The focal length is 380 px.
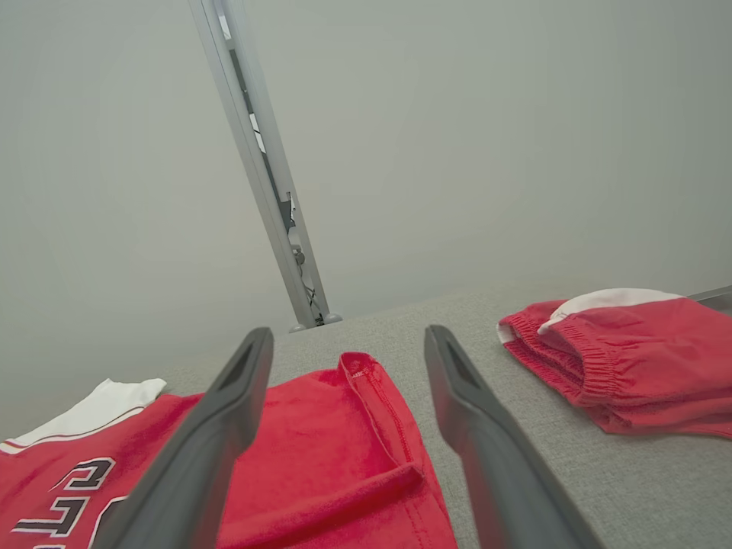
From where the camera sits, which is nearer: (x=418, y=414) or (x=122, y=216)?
(x=418, y=414)

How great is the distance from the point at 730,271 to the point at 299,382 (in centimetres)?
93.5

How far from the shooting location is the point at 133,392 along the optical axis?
387 mm

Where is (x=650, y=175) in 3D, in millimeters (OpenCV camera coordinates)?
(514, -178, 718)

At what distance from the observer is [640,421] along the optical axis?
21.9 cm

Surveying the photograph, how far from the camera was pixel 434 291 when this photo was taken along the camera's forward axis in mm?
765

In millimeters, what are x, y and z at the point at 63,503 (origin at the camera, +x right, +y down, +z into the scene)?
(-208, 157, 231)

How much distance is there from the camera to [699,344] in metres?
0.254

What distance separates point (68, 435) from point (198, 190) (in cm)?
44.4

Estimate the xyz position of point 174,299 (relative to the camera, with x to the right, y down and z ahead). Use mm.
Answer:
(-367, 47, 703)

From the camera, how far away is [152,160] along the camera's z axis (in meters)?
0.633

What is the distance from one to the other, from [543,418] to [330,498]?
150mm

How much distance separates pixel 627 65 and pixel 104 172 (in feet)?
2.936

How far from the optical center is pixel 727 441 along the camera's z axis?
0.218 meters

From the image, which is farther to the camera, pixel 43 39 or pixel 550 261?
pixel 550 261

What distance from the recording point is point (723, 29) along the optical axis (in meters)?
0.651

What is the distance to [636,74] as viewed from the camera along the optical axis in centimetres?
66.6

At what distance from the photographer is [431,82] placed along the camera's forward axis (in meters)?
0.650

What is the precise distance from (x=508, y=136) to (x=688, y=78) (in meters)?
0.314

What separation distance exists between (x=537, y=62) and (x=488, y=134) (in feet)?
0.423

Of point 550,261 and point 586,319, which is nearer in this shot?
point 586,319

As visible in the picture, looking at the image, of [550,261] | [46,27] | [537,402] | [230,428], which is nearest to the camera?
[230,428]

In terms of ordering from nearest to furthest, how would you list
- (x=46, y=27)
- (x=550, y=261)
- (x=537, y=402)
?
(x=537, y=402) → (x=46, y=27) → (x=550, y=261)
